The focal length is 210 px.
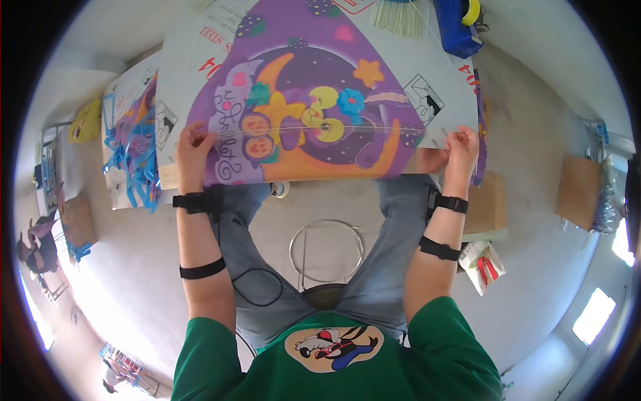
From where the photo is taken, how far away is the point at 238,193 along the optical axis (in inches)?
19.86

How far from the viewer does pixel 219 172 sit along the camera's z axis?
385mm

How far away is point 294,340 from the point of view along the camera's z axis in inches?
10.76

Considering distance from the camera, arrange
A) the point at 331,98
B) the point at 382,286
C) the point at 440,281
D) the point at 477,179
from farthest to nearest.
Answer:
the point at 477,179
the point at 382,286
the point at 331,98
the point at 440,281

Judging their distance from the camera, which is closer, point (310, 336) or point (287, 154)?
point (310, 336)

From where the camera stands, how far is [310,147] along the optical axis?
0.385 meters

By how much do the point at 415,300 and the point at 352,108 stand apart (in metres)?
0.382

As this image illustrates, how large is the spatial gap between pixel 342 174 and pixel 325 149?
0.061 meters

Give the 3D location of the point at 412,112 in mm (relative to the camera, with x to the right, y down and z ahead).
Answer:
(175, -192, 367)

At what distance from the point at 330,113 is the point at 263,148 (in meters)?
0.145

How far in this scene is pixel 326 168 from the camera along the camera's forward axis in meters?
0.397

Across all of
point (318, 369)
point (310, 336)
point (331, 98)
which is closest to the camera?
point (318, 369)

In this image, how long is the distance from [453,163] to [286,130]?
1.058ft

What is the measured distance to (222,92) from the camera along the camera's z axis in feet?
1.101

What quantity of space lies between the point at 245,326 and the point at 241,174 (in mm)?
341

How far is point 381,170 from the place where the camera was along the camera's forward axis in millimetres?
405

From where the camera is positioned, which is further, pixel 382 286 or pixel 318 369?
pixel 382 286

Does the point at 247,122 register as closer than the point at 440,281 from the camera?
No

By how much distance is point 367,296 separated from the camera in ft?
1.427

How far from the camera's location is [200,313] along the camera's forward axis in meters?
0.272

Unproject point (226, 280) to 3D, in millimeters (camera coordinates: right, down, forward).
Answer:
(-192, 142, 336)

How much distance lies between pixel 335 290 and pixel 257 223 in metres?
0.540

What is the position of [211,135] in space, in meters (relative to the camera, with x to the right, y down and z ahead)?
(-0.222, -0.133, 0.329)
